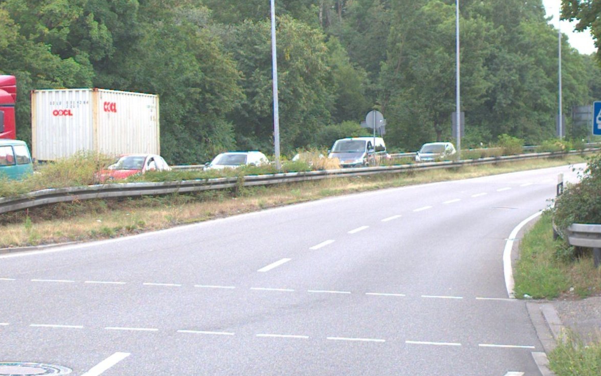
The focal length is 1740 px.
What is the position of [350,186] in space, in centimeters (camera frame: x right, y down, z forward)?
(169, -4, 5912)

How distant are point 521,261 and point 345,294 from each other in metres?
8.48

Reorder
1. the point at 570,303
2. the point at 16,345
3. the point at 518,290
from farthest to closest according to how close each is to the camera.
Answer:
the point at 518,290, the point at 570,303, the point at 16,345

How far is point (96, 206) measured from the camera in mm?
38027

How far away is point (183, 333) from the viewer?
52.3 feet

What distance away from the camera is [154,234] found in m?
32.8

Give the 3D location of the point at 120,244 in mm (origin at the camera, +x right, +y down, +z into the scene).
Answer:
(-3052, 951, 29328)

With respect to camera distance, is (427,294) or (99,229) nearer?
(427,294)

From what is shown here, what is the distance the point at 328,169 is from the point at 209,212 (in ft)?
72.3

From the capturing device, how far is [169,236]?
107ft

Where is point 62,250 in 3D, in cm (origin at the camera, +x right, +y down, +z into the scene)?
(-376, 98, 2745)

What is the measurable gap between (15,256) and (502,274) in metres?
7.26

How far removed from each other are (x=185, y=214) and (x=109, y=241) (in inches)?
294

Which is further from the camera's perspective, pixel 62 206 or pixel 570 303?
pixel 62 206

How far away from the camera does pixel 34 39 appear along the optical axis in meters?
79.0

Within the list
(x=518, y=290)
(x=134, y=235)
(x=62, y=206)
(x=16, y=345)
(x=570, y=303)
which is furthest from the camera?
(x=62, y=206)

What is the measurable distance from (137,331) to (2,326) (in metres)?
1.24

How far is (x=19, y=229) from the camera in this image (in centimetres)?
3238

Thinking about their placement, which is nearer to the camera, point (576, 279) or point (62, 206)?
point (576, 279)

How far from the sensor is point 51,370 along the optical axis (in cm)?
1295

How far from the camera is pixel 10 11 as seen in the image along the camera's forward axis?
76.7 metres

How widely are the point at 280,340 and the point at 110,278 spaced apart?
6825 millimetres

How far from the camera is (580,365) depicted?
505 inches
